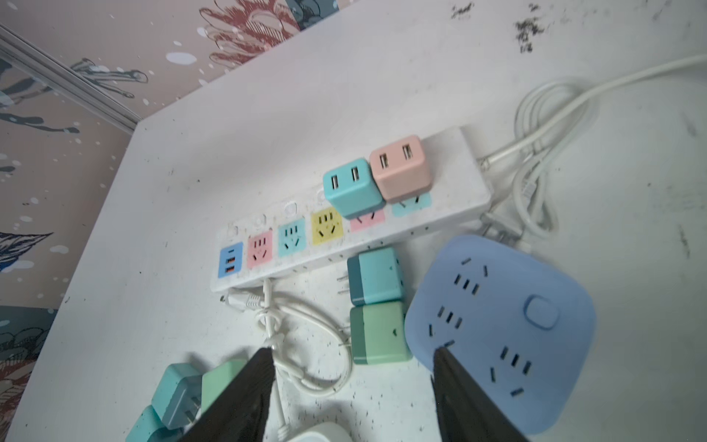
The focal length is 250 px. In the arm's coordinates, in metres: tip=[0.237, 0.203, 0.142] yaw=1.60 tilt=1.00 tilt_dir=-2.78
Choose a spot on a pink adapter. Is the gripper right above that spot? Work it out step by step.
Pink adapter: at (398, 161)
Spot straight below the gripper: (414, 352)
Error right in the picture ≈ 0.014 m, ignoring height (the point only appears left of the landing spot because of the viewpoint)
Error up in the picture ≈ 0.119 m
Picture right, in the arm's axes = (cos(yaw), sin(yaw)) = (cos(1.60), sin(1.60)) = (-0.029, 1.000)
Picture up, in the arm's axes = (-sin(yaw), cos(yaw)) = (-1.000, -0.029)
Move = error right × picture right + error up × picture up = 0.014 × (-0.029, 1.000) + 0.119 × (-1.000, -0.029) = (-0.119, 0.011) m
Target = tip + move = (0.237, 0.203) + (-0.119, 0.011) = (0.118, 0.214) m
Length of the move = √((-0.119)² + 0.011²) = 0.120 m
Lined up (within 0.02 m)? 0.120 ≥ 0.02, so no
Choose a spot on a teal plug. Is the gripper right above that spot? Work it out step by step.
Teal plug: at (352, 192)
Spot straight below the gripper: (414, 352)
Error right in the picture ≈ -0.027 m
Error up in the picture ≈ 0.108 m
Picture right, in the arm's axes = (cos(yaw), sin(yaw)) = (cos(1.60), sin(1.60)) = (-0.029, 1.000)
Picture up, in the arm's axes = (-sin(yaw), cos(yaw)) = (-1.000, -0.029)
Move = error right × picture right + error up × picture up = -0.027 × (-0.029, 1.000) + 0.108 × (-1.000, -0.029) = (-0.107, -0.030) m
Target = tip + move = (0.237, 0.203) + (-0.107, -0.030) = (0.130, 0.173) m
Length of the move = √((-0.107)² + (-0.030)²) = 0.111 m
Lined up (within 0.02 m)? 0.111 ≥ 0.02, so no
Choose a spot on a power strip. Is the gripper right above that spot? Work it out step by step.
Power strip: at (288, 240)
Spot straight below the gripper: (414, 352)
Error right in the picture ≈ -0.119 m
Error up in the picture ≈ 0.099 m
Picture right, in the arm's axes = (cos(yaw), sin(yaw)) = (cos(1.60), sin(1.60)) = (-0.029, 1.000)
Picture up, in the arm's axes = (-sin(yaw), cos(yaw)) = (-1.000, -0.029)
Move = error right × picture right + error up × picture up = -0.119 × (-0.029, 1.000) + 0.099 × (-1.000, -0.029) = (-0.096, -0.122) m
Target = tip + move = (0.237, 0.203) + (-0.096, -0.122) = (0.141, 0.081) m
Length of the move = √((-0.096)² + (-0.122)²) = 0.155 m
Lined up (within 0.02 m)? 0.155 ≥ 0.02, so no
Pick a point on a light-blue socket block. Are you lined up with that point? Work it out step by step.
Light-blue socket block: at (148, 421)
Spot straight below the gripper: (414, 352)
Error right in the picture ≈ -0.280 m
Error up in the picture ≈ -0.060 m
Picture right, in the arm's axes = (cos(yaw), sin(yaw)) = (cos(1.60), sin(1.60)) = (-0.029, 1.000)
Picture up, in the arm's axes = (-sin(yaw), cos(yaw)) = (-1.000, -0.029)
Move = error right × picture right + error up × picture up = -0.280 × (-0.029, 1.000) + (-0.060) × (-1.000, -0.029) = (0.068, -0.278) m
Target = tip + move = (0.237, 0.203) + (0.068, -0.278) = (0.305, -0.075) m
Length of the move = √(0.068² + (-0.278)²) = 0.286 m
Lined up (within 0.02 m)? 0.286 ≥ 0.02, so no
